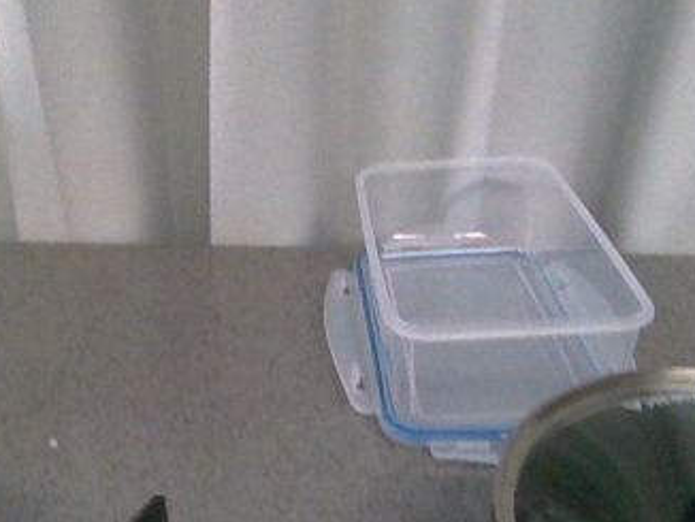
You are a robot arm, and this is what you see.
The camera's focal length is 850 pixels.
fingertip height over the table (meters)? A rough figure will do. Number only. 0.21
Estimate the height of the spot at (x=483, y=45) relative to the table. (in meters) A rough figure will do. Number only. 0.15
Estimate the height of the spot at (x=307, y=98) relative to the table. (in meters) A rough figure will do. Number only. 0.12
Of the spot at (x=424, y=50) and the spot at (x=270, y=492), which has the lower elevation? spot at (x=270, y=492)
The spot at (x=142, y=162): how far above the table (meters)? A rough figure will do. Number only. 0.07
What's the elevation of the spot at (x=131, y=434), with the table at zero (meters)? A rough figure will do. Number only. 0.00
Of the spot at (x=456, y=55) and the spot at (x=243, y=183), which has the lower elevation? spot at (x=243, y=183)
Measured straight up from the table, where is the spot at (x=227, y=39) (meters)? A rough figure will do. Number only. 0.16
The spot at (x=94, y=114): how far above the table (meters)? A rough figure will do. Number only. 0.10
